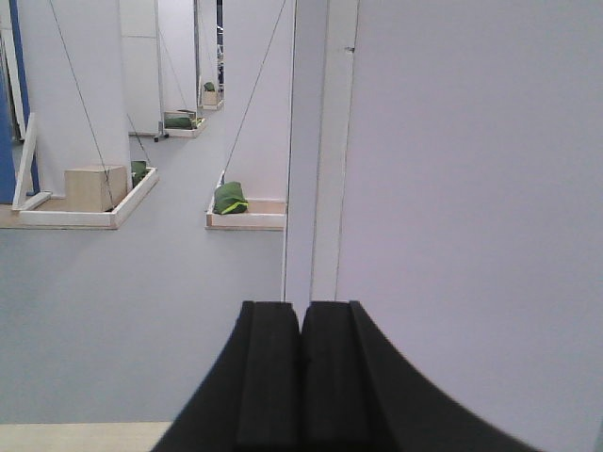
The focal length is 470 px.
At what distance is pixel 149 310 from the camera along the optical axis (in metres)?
1.932

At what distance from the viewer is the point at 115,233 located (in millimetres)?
2732

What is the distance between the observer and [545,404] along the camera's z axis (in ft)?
2.131

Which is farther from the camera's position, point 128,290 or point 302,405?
point 128,290

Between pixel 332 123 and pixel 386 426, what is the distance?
46.5 centimetres

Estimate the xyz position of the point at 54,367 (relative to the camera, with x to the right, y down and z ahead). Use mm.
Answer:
(-817, 522, 1563)

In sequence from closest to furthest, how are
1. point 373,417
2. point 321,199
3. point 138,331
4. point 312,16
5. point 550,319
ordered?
point 373,417 → point 312,16 → point 321,199 → point 550,319 → point 138,331

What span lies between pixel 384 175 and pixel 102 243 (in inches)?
93.03

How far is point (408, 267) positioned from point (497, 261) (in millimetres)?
112

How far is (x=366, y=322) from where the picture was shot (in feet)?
0.340

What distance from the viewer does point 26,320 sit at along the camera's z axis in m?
1.819

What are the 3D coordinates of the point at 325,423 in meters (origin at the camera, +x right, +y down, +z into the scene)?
(0.004, 0.034, 0.075)

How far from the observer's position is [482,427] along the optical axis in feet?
0.234

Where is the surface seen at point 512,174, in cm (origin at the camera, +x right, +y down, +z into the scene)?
(24.9, -4.2, 55.2)

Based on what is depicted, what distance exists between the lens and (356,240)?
1.847ft

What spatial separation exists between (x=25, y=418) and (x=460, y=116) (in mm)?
1443

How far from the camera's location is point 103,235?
8.788 ft

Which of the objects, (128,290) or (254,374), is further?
(128,290)

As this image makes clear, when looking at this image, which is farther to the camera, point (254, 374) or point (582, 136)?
point (582, 136)

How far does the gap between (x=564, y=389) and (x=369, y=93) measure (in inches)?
19.33

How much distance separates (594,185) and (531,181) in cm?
7.8

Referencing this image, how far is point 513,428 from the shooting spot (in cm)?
65.7

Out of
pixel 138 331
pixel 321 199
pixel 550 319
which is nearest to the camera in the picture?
pixel 321 199
